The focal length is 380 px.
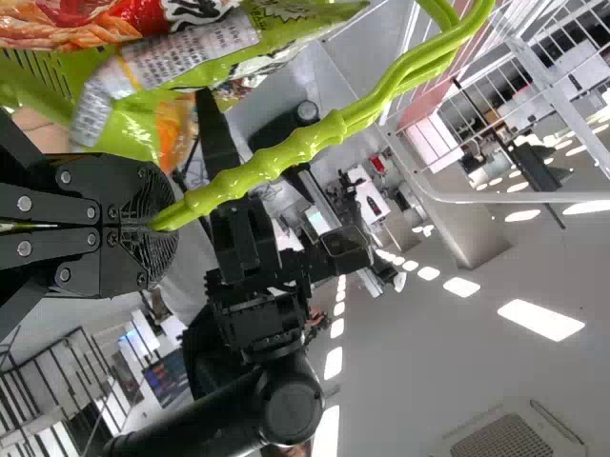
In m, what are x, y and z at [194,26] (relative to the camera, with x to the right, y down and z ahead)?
(-0.065, -0.119, 0.222)

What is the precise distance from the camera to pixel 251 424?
0.387m

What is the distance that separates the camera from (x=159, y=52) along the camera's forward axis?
0.716 feet

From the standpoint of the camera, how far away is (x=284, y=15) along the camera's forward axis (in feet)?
0.745

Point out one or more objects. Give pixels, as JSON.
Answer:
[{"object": "green snack bag", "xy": [191, 76]}]

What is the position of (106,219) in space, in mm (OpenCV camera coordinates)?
(-83, -2, 156)

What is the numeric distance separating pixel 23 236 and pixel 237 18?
0.574 ft

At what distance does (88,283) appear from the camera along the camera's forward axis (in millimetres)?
147

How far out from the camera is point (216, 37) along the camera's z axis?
0.222 metres

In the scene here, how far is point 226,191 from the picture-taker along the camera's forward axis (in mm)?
189

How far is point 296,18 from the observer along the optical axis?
22.7cm

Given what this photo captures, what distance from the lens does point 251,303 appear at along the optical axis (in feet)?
1.156
